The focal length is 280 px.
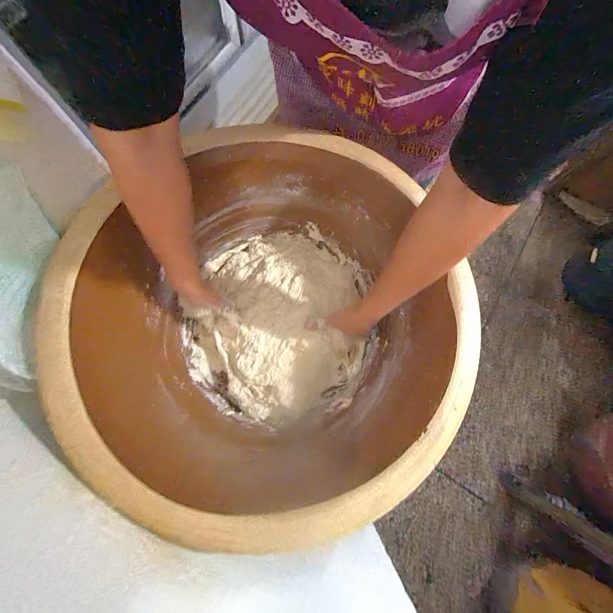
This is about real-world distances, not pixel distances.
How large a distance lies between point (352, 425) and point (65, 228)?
488 mm

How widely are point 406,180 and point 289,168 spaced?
0.624 ft

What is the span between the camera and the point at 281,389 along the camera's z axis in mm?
492

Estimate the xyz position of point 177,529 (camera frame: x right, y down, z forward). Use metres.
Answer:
(-0.136, 0.235, 0.292)

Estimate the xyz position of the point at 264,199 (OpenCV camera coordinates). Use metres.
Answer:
(-0.077, -0.198, 0.510)

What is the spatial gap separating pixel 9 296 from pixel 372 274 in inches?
20.61

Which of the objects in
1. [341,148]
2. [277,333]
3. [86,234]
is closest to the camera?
[86,234]

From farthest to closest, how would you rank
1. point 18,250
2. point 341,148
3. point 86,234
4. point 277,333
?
point 277,333 > point 341,148 > point 86,234 > point 18,250

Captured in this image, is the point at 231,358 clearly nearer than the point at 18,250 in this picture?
No

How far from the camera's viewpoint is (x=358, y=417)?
1.400 feet

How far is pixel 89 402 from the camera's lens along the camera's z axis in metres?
0.32

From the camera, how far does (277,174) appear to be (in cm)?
47.4

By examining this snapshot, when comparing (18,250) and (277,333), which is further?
(277,333)

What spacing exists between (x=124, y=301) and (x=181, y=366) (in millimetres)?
148

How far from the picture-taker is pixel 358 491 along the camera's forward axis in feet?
1.03

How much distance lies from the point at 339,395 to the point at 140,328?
1.188 feet

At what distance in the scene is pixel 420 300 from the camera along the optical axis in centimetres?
44.1

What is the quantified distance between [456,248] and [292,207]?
0.32m

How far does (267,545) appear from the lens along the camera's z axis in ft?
0.96

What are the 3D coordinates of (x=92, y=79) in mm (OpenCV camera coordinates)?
(-173, -184, 224)

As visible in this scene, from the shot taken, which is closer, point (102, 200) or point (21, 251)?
point (21, 251)

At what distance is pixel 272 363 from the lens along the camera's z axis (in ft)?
1.69

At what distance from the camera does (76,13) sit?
20.0 centimetres
